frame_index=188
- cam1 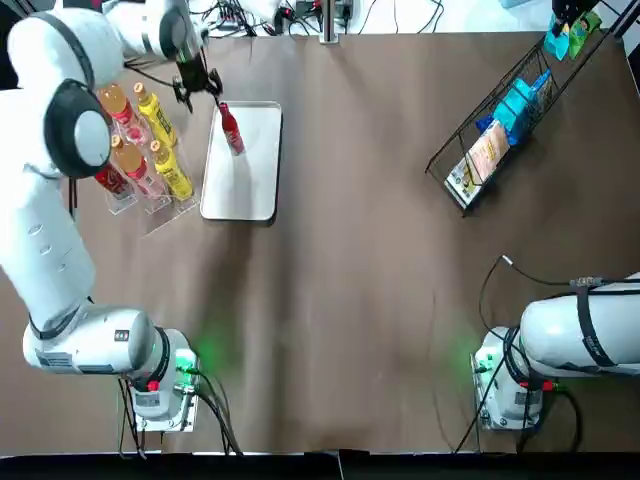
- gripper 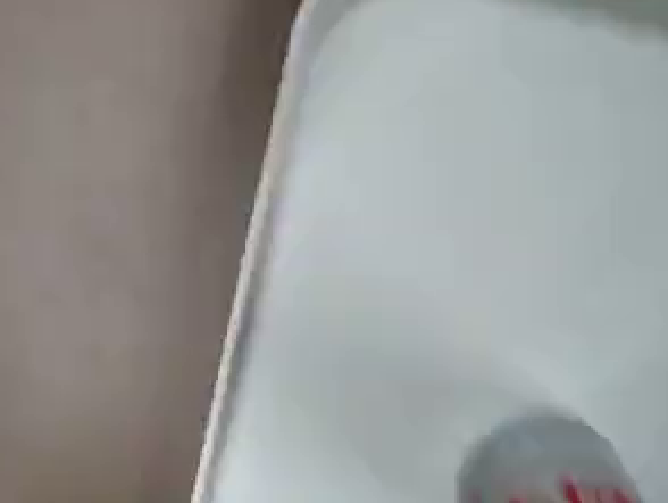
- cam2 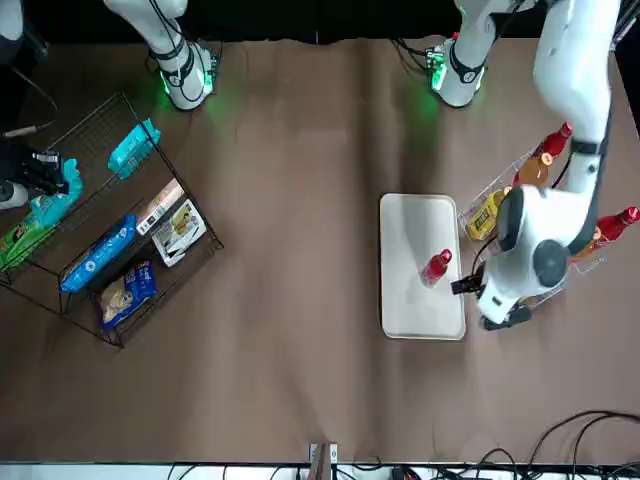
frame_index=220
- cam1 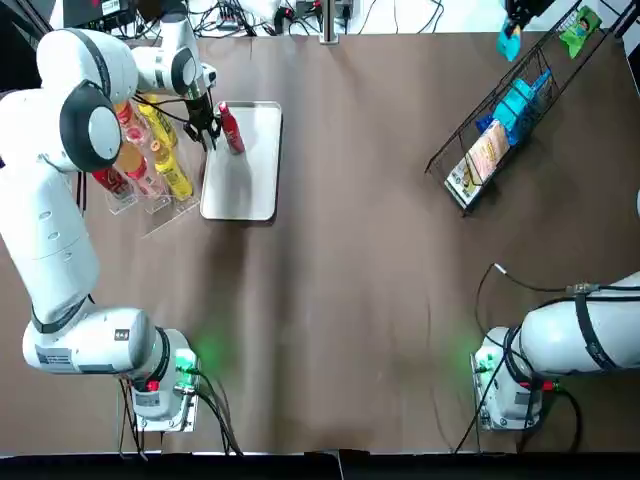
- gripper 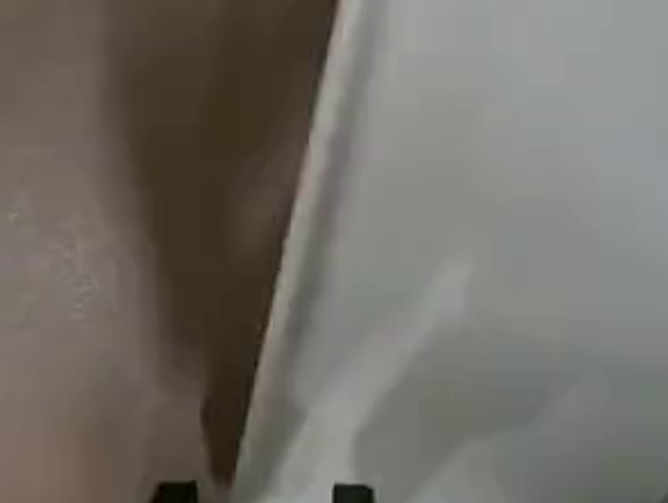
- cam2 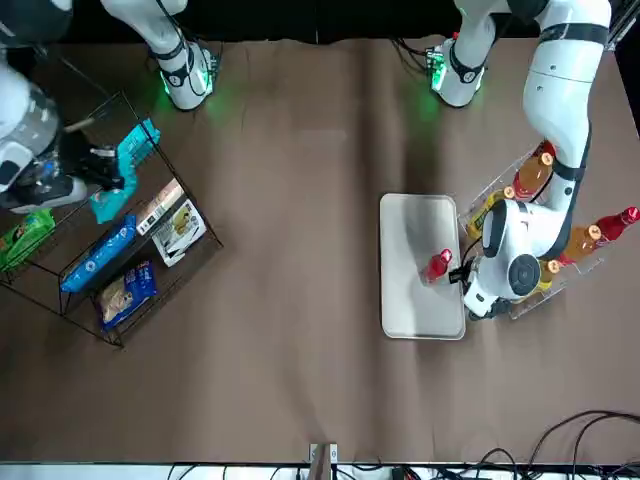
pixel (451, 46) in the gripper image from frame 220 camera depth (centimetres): 13.4
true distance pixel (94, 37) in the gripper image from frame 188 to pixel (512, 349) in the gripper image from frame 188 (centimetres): 14.3
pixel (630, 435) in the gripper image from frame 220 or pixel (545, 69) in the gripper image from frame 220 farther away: pixel (630, 435) in the gripper image from frame 220
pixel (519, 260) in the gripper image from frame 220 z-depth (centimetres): 14.8
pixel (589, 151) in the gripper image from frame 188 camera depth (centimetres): 23.5
